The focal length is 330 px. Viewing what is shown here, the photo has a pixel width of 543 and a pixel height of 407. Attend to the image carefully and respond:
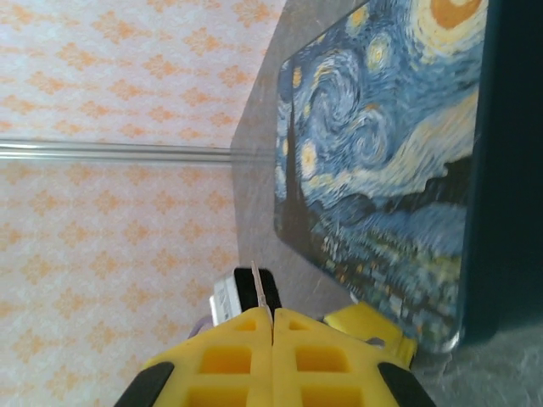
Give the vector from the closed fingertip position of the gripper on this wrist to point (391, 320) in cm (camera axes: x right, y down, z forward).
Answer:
(4.4, 1.1, 3.3)

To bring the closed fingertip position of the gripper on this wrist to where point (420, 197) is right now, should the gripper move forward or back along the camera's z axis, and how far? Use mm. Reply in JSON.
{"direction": "forward", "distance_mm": 18}

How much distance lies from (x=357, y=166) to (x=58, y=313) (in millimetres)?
726

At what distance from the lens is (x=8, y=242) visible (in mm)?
663

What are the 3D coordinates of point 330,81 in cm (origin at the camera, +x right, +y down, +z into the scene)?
(2.7, -5.8, 16.2)

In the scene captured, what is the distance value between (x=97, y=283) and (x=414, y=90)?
74.1 cm

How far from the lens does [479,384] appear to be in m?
0.174

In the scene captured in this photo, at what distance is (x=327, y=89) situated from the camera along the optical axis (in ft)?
0.545

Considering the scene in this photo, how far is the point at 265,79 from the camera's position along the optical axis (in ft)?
1.726

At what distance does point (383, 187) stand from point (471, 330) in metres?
0.056

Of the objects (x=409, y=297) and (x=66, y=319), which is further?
(x=66, y=319)

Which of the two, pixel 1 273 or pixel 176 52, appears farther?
pixel 1 273

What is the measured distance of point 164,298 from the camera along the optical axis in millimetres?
715

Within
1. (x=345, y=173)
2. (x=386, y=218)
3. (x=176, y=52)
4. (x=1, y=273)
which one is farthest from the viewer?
(x=1, y=273)

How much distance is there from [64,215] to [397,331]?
2.467 ft

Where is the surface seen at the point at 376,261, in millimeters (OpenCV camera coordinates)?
(41, 25, 135)

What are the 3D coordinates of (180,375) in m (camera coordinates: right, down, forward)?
(-0.017, 0.032, 0.061)

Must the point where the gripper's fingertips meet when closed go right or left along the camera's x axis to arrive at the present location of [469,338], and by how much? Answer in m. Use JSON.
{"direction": "right", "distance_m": 0.057}

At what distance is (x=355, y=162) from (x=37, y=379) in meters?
0.748

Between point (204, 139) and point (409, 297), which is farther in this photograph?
point (204, 139)

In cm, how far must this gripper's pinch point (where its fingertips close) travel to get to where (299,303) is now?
32.3

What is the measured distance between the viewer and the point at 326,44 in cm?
16.4

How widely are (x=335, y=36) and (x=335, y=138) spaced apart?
0.158 feet

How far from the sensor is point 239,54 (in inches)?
21.28

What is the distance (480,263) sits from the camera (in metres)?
0.095

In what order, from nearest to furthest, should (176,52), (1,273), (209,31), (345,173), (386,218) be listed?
(386,218), (345,173), (209,31), (176,52), (1,273)

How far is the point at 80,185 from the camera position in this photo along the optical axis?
0.738 meters
